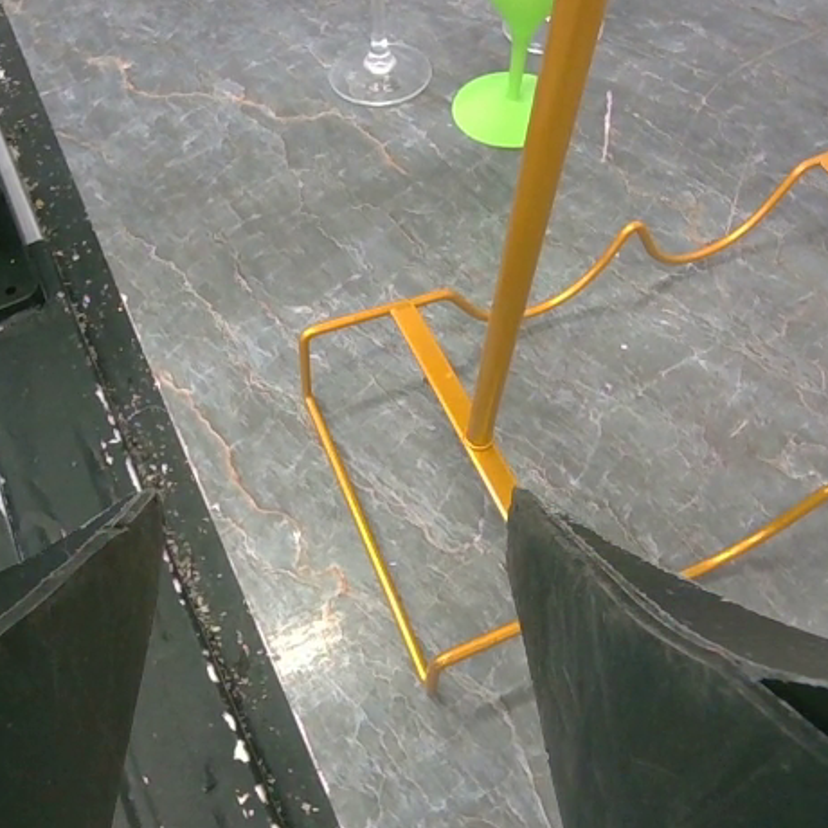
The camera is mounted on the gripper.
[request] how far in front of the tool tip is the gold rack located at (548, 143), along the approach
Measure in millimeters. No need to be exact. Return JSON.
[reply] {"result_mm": 78}
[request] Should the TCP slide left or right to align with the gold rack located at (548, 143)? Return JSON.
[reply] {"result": "right"}
